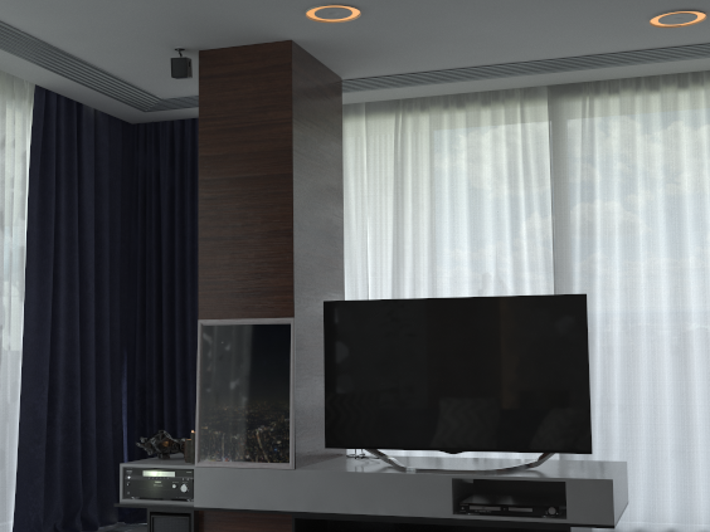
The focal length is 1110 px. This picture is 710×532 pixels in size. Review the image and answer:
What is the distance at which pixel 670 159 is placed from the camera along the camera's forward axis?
20.3 feet

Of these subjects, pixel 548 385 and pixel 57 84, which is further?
pixel 57 84

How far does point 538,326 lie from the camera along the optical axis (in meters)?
5.06

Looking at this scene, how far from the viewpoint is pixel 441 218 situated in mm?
6616

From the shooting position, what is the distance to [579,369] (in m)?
4.99

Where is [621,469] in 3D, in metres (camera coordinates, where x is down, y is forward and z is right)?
(0.93, 5.17, 1.21)

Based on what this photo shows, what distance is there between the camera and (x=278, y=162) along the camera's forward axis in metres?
5.32

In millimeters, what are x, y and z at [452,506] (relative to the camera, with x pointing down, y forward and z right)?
(1046, 4899, 422)

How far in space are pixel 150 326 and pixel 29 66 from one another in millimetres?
1985

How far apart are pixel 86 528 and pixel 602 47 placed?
3.98 m

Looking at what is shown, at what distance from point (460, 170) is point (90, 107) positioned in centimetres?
227

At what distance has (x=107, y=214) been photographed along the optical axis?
6.81m

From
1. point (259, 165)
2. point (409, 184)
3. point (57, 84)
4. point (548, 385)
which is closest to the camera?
point (548, 385)

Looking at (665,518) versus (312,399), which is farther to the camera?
(665,518)

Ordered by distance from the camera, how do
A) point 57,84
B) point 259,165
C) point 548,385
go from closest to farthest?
1. point 548,385
2. point 259,165
3. point 57,84

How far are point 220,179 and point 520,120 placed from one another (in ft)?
6.62

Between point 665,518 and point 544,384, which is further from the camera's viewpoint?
point 665,518

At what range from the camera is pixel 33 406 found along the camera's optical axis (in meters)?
6.03

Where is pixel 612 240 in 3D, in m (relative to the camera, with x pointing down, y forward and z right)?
(-0.14, 6.32, 1.43)

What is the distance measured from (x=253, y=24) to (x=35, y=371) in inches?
92.4

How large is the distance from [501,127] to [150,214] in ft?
7.49

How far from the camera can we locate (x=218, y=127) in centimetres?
544

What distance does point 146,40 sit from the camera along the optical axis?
17.4ft
